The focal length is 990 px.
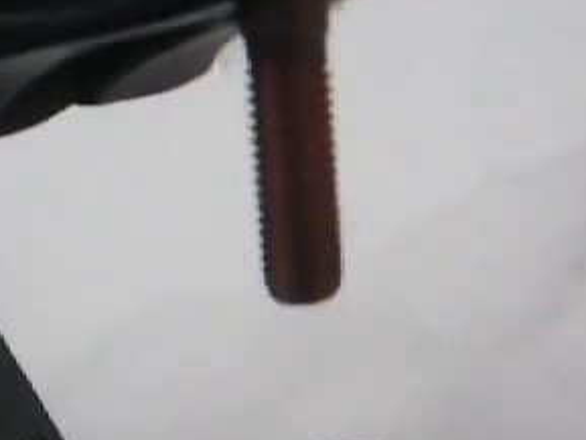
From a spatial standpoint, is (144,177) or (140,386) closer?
(140,386)

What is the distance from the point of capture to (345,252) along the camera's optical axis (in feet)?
1.44

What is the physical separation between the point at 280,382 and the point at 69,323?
144mm

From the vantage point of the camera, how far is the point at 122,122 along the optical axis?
589 millimetres

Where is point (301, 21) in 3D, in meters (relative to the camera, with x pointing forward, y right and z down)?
(0.104, 0.001, -0.021)

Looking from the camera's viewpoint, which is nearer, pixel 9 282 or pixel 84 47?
pixel 84 47

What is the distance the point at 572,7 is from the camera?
45.2 cm

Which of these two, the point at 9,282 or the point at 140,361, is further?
the point at 9,282

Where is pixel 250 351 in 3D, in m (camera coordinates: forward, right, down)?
(0.436, -0.019, 0.058)

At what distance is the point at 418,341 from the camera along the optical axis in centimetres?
39.3

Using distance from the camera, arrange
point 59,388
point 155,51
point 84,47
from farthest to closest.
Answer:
point 59,388 → point 155,51 → point 84,47

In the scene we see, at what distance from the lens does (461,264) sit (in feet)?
1.32

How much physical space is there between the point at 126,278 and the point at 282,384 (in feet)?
0.42

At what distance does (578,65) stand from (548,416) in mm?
164

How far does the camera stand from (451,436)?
36.1 cm

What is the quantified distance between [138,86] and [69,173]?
0.44 metres

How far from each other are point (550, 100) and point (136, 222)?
0.22 m

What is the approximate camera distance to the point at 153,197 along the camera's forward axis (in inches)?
21.07

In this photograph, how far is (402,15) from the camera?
1.678 ft

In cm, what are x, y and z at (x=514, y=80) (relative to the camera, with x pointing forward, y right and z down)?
(44.5, 9.9, -6.3)

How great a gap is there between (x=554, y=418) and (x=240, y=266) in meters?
0.18

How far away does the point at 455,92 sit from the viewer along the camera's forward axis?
1.510 feet

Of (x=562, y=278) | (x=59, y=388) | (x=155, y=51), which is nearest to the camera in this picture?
(x=155, y=51)
